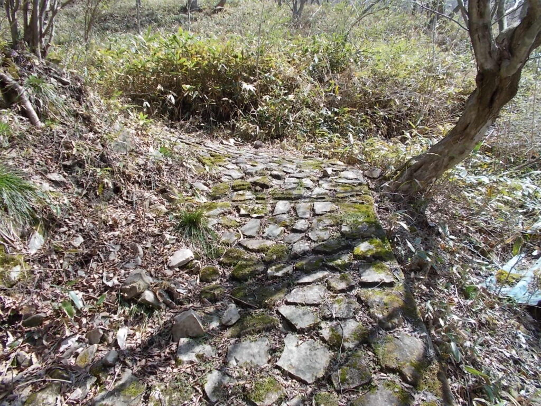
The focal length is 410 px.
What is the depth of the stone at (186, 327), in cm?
215.5
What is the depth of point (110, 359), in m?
1.904
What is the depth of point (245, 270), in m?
2.688
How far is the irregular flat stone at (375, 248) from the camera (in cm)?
299.0
